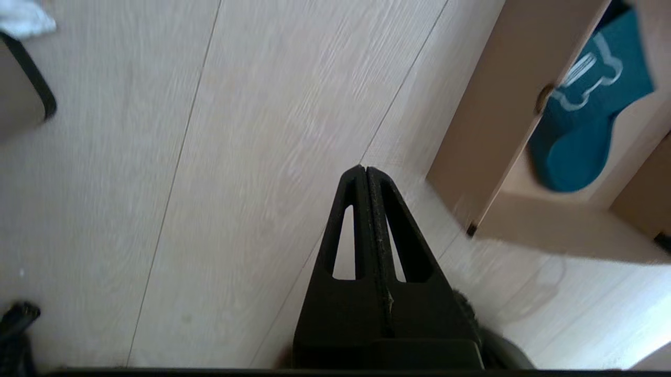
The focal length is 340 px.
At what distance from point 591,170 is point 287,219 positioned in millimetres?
384

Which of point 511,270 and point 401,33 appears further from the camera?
point 511,270

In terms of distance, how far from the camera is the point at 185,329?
48.5 centimetres

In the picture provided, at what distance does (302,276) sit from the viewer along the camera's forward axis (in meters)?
0.465

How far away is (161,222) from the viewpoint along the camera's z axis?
0.380 m

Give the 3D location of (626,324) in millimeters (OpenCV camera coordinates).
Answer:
(596, 265, 688)

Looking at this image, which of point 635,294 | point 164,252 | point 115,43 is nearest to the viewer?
point 115,43

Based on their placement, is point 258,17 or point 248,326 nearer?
point 258,17

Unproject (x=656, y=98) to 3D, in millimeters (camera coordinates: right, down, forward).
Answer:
(382, -114, 401)

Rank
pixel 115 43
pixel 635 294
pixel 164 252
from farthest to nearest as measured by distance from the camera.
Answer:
pixel 635 294, pixel 164 252, pixel 115 43

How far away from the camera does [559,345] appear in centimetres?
68.8

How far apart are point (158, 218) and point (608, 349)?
92.0 centimetres

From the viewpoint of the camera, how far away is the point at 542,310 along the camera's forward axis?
61.2 cm

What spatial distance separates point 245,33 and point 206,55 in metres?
0.040

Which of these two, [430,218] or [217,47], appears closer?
[217,47]

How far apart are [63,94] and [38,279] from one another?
0.783 feet

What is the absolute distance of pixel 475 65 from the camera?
0.351m

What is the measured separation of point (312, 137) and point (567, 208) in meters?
0.361

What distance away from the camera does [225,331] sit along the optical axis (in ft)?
1.644

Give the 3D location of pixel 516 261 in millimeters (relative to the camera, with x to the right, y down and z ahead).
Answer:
(283, 104, 531)

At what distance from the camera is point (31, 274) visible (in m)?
0.391

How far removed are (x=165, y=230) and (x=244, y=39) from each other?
0.229 meters

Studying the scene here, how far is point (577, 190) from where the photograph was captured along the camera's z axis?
43.9cm
